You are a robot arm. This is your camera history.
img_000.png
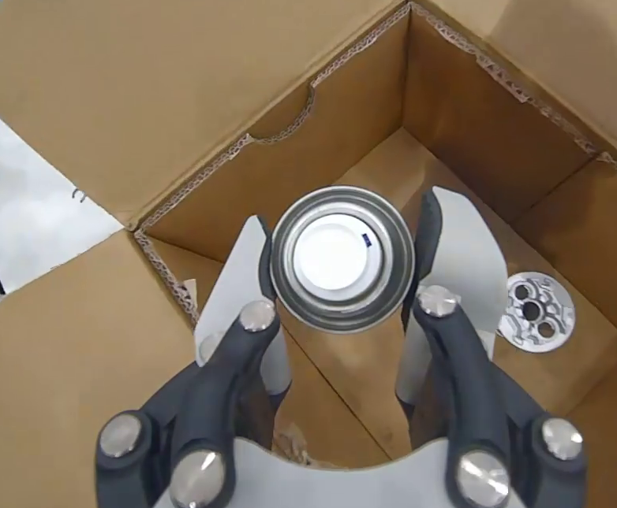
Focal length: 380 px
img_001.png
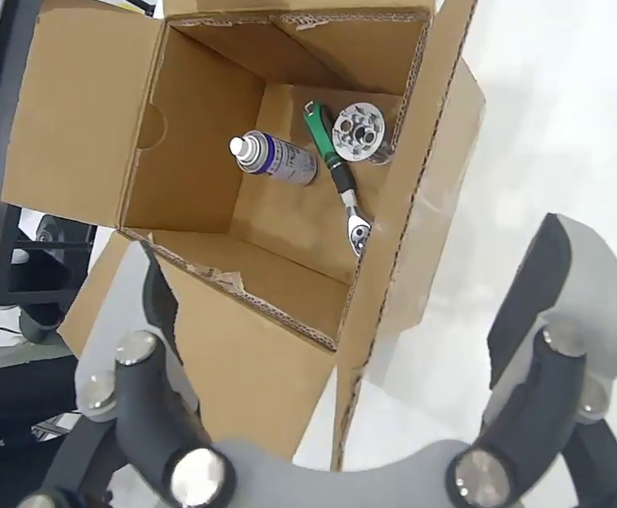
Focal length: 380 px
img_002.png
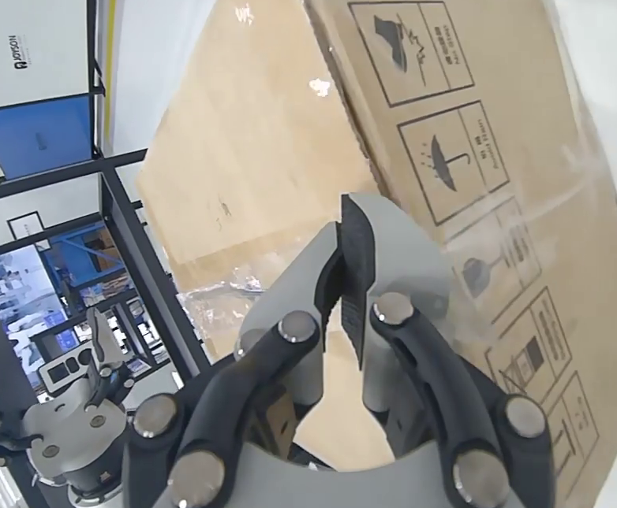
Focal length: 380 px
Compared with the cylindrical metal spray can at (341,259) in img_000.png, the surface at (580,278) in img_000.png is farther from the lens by 19 cm.
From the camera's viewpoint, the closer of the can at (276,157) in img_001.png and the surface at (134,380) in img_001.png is the surface at (134,380) in img_001.png.
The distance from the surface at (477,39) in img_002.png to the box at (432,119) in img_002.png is 5 cm.
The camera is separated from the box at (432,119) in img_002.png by 12 cm.
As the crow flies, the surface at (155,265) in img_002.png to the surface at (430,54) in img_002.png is 79 cm.
